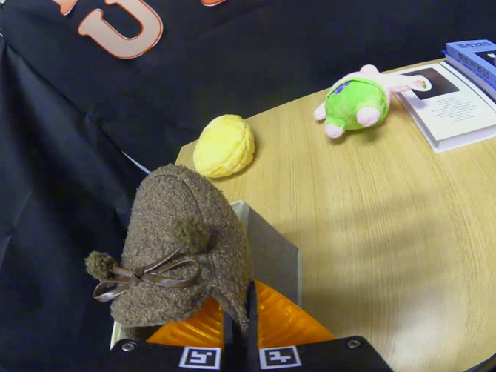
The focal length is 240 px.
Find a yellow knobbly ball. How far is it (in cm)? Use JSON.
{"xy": [223, 145], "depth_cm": 52.4}
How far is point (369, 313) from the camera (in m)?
0.235
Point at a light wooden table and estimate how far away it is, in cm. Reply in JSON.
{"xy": [427, 239], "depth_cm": 25.1}
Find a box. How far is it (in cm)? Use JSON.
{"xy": [272, 254], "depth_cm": 27.3}
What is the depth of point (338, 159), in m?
0.436
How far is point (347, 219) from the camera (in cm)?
35.0
